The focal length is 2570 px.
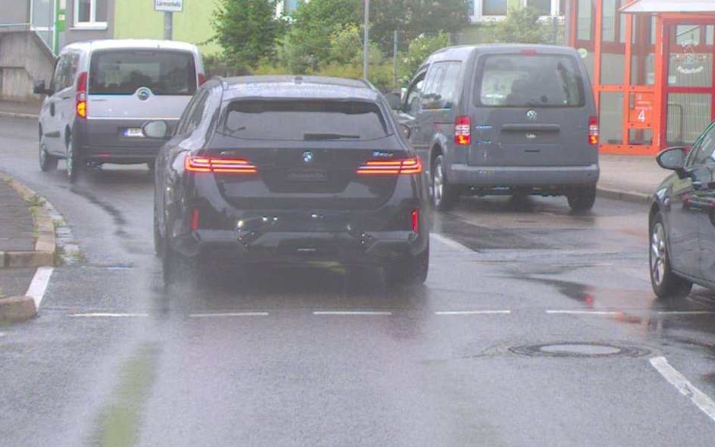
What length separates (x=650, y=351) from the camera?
14.2 meters

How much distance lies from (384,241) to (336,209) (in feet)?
1.28

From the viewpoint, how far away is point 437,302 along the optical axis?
17331mm

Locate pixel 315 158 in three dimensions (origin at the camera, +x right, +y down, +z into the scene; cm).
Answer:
(-28, -43, 1737)

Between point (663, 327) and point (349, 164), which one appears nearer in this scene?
point (663, 327)

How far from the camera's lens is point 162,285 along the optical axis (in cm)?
1724

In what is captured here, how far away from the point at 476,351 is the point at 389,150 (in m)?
3.28

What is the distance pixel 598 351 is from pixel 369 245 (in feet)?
10.9

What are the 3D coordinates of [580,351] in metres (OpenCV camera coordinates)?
(1.25, 0.71, 14.37)

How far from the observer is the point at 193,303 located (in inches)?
668

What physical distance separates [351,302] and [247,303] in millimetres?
718

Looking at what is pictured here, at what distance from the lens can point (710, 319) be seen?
16.9m

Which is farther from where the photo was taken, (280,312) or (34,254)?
(34,254)

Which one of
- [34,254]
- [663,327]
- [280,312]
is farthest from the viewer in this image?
[34,254]

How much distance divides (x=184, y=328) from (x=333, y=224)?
6.14 ft

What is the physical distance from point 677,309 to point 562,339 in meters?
2.36

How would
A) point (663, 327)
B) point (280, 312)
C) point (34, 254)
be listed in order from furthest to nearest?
point (34, 254), point (280, 312), point (663, 327)

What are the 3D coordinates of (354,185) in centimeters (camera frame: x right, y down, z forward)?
(-2, -26, 1733)

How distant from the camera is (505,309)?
1673cm

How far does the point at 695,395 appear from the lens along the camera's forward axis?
12.4 metres

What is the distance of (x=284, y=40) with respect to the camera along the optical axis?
56.7 m

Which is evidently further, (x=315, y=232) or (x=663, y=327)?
(x=315, y=232)

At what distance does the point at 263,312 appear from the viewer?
1718 cm
